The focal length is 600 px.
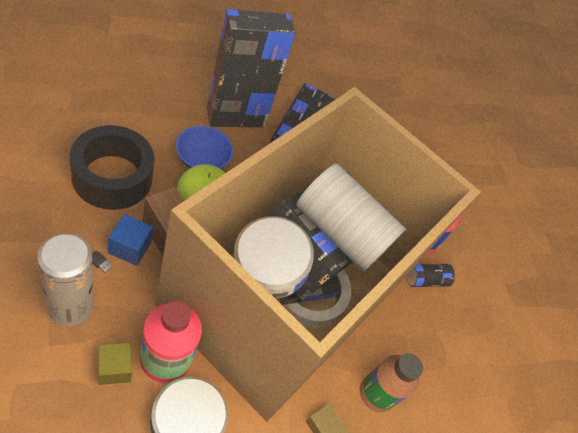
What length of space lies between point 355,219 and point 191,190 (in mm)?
258

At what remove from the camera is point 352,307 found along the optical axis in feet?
2.698

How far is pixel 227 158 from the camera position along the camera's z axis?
89.0 cm

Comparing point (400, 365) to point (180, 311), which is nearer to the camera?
point (180, 311)

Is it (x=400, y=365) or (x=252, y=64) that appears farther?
(x=252, y=64)

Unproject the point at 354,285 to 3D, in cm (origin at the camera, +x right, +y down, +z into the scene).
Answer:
(9.2, 9.8, 84.2)

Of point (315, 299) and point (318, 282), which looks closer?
point (318, 282)

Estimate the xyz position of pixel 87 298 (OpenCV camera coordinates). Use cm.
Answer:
(-22.9, 9.3, 67.8)

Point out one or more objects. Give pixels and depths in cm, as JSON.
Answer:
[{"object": "can", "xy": [188, 417], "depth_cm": 65.6}, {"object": "USB stick", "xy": [100, 261], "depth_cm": 76.1}, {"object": "battery", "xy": [431, 275], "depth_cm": 85.1}]

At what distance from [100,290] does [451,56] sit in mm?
833

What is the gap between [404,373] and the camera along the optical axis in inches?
26.60

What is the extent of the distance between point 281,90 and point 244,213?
0.365m

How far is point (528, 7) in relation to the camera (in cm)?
138.2

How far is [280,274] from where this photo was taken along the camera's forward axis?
0.618 m

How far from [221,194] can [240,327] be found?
13.9 cm

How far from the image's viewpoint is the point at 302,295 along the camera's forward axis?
2.271ft

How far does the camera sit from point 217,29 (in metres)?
1.069

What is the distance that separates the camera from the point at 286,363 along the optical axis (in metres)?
0.587
